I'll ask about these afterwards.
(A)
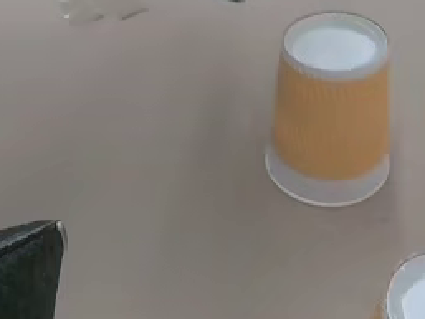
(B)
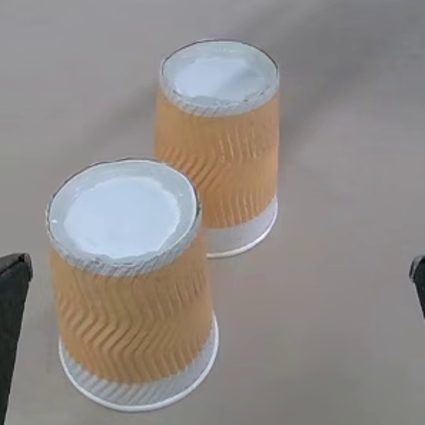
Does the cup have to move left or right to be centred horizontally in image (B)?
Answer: right
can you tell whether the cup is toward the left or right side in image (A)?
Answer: right
